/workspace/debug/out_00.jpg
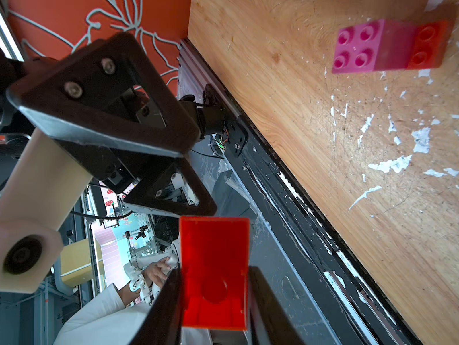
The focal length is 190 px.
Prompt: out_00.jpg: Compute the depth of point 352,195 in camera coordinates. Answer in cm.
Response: about 26.7 cm

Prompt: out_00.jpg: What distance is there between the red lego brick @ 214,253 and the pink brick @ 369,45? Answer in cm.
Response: about 17.8 cm

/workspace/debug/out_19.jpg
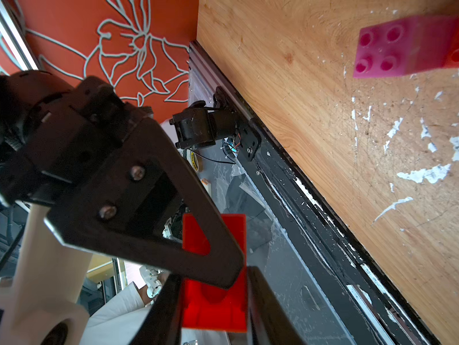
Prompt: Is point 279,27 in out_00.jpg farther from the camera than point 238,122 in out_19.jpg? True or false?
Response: false

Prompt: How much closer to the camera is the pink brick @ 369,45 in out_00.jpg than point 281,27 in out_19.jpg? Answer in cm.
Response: 14.4 cm

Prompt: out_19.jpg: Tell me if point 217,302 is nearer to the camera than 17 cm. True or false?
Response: true

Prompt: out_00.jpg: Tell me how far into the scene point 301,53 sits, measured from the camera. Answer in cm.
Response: about 27.9 cm

